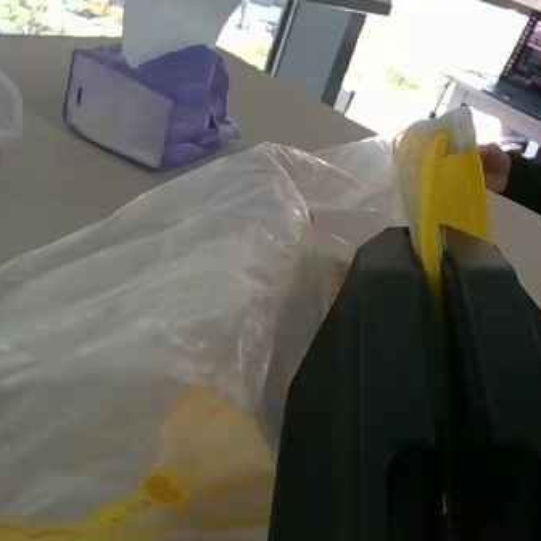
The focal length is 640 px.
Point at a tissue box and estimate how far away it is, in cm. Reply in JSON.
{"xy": [155, 113], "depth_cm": 45.2}
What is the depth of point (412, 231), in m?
0.090
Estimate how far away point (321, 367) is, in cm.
6.8
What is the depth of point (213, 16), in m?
0.512
